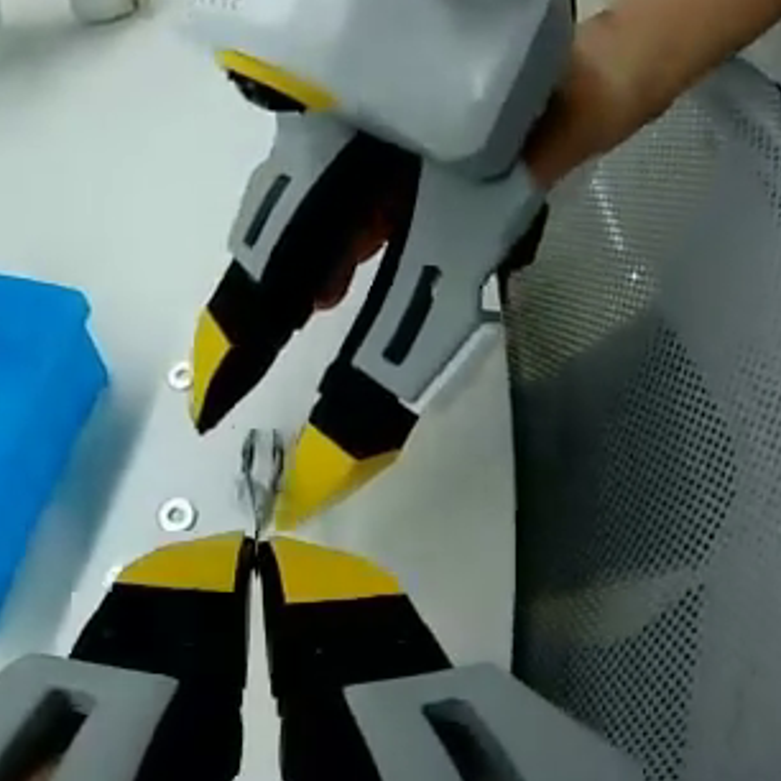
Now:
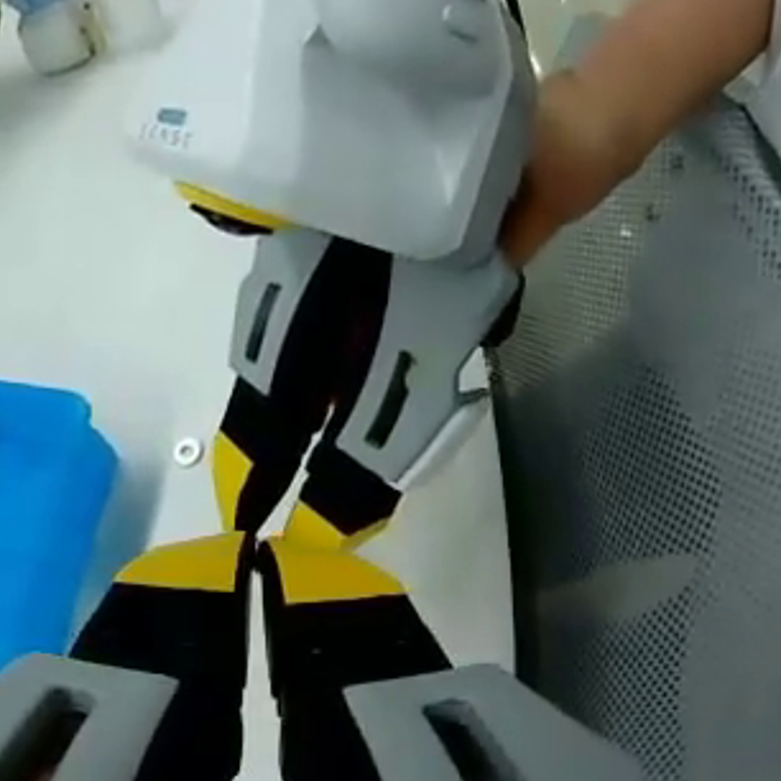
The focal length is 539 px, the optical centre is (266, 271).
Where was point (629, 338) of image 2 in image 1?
[650, 314]
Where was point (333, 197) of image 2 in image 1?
moved
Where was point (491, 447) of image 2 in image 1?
[501, 410]
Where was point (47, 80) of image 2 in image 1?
[87, 28]
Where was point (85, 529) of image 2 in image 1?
[61, 441]
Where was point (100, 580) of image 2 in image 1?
[68, 500]
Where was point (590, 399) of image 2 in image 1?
[606, 375]
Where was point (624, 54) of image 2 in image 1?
[669, 1]
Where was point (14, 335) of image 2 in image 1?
[19, 249]
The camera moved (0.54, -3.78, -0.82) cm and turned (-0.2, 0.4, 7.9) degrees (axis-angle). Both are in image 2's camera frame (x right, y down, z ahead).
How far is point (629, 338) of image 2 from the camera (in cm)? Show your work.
In image 1: (650, 314)
Lens distortion: too large to triangulate
Estimated depth ≈ 21.7 cm
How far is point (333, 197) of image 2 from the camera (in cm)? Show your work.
In image 1: it moved, so can't triangulate
Estimated depth ≈ 8.7 cm
